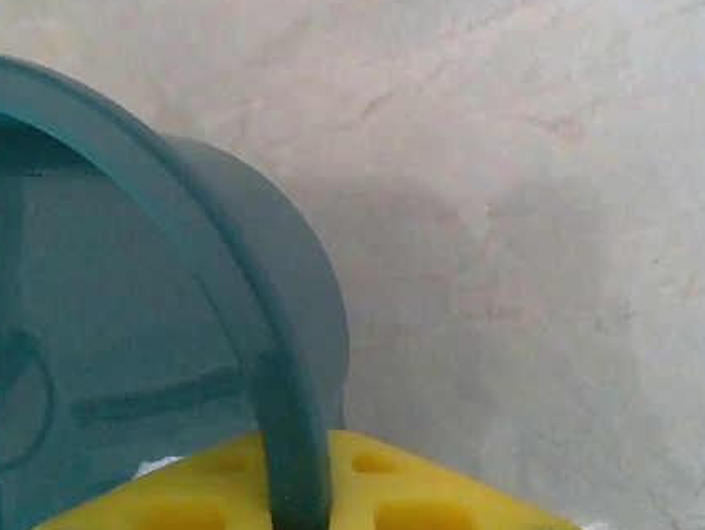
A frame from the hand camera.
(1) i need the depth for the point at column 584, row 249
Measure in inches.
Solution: Approximately 6.8in
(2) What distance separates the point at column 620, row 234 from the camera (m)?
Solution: Approximately 0.170m
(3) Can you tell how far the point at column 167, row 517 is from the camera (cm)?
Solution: Approximately 7.1cm
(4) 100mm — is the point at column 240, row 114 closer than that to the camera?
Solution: Nope
